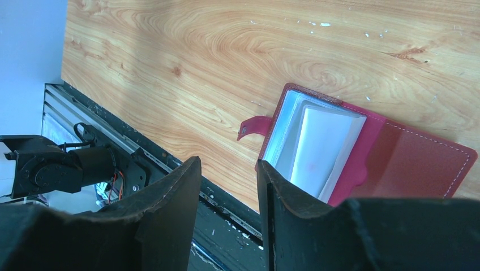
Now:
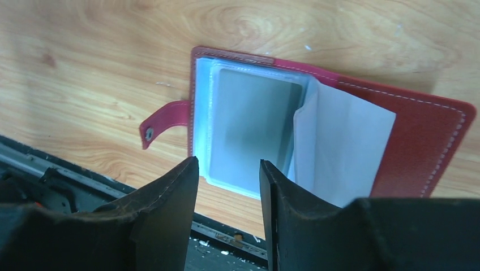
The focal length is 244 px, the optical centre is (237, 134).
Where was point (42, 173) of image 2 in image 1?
[133, 150]
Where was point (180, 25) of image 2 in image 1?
[281, 67]
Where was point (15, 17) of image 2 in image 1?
[166, 41]
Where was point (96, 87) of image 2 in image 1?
[204, 96]
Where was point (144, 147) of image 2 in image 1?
[238, 139]
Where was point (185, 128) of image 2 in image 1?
[262, 137]
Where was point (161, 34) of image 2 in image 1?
[266, 70]
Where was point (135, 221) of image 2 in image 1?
on the gripper
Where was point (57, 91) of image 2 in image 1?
[173, 93]
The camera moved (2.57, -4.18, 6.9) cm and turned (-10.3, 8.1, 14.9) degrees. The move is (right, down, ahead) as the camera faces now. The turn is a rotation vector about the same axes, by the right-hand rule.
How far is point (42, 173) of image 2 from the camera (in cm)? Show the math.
Match in image 1: (133, 150)
Lens distortion: small
Corrected for the turn = (133, 150) rotated by (10.3, -8.1, -14.9) degrees = (93, 139)
Disparity in x = 93 - 42 = 51 px
Pixels from centre = 93 - 237 = -144 px
Depth = (focal length · move right - pixels from centre · move ahead) / disparity = (244 · 2.57 - (-144) · 6.9) / 51 = (627.08 - (-993.6)) / 51 = 1620.68 / 51 = 31.8 cm
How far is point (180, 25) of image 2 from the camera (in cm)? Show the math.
Match in image 1: (281, 67)
Lens distortion: small
Corrected for the turn = (281, 67) rotated by (10.3, -8.1, -14.9) degrees = (223, 13)
Disparity in x = 223 - 180 = 43 px
Pixels from centre = 223 - 237 = -14 px
Depth = (focal length · move right - pixels from centre · move ahead) / disparity = (244 · 2.57 - (-14) · 6.9) / 43 = (627.08 - (-96.6)) / 43 = 723.68 / 43 = 16.8 cm
